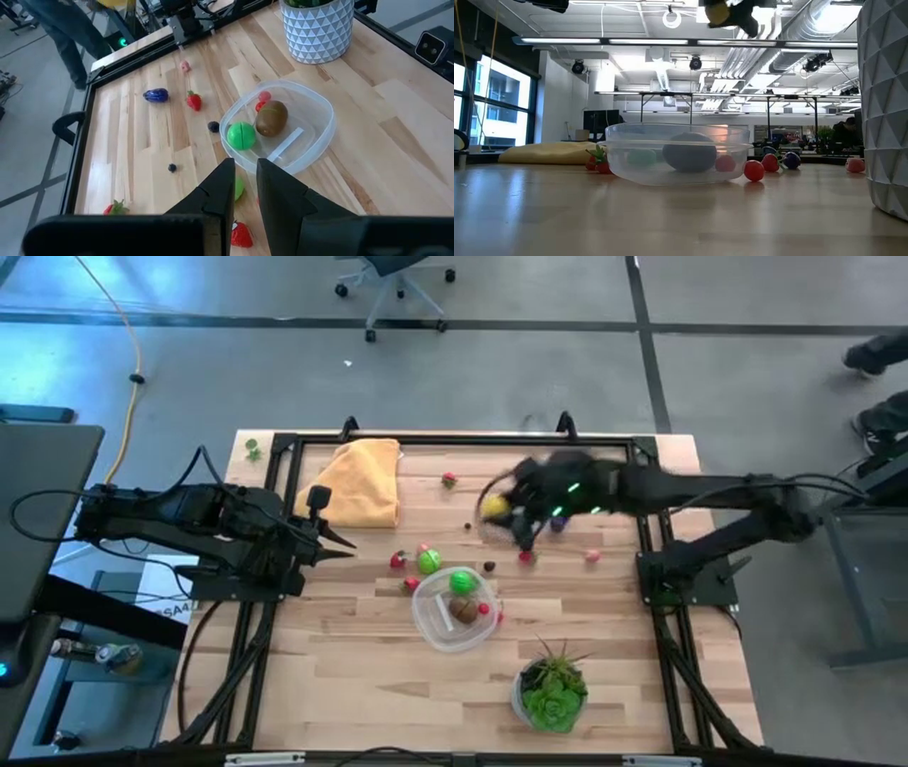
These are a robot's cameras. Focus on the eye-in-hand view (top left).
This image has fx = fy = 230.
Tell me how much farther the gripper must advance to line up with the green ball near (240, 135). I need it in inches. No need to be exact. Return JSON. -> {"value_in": 10}
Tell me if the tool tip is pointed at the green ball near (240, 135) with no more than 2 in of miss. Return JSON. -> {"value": false}
